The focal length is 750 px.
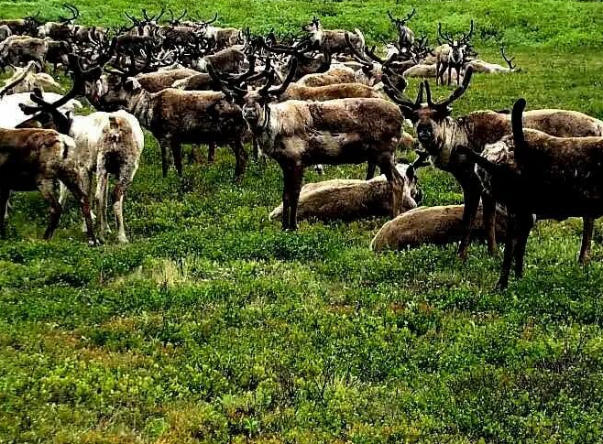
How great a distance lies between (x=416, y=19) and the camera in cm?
4187

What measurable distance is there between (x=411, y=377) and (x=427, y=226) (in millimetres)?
4182

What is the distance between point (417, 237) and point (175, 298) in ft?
12.9

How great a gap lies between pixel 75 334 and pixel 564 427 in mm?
5146

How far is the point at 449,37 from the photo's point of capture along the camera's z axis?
3616 centimetres

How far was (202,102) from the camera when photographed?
15259mm

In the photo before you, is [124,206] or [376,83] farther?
[376,83]

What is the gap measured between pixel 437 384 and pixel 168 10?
41076mm

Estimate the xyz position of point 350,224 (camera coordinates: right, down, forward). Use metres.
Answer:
(0.83, 0.04, 12.71)

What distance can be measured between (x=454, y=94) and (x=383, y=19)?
110ft

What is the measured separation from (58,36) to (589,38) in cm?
2475

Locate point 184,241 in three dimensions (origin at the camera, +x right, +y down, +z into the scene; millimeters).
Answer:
(-1765, 289, 11334)

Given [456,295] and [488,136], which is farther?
[488,136]

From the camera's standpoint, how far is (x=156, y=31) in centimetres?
3237

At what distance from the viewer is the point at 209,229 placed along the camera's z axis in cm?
1202

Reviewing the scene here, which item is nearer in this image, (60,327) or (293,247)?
(60,327)

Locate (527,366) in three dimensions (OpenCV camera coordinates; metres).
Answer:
(2.24, 1.44, 7.47)

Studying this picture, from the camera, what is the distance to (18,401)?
6.90 metres

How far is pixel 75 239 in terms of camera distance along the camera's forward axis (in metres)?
11.8

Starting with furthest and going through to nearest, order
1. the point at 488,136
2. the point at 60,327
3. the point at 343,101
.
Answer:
the point at 343,101 > the point at 488,136 > the point at 60,327

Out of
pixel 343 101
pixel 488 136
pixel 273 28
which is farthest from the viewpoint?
pixel 273 28

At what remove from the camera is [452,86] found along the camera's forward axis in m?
27.4

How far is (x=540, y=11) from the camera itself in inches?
1607
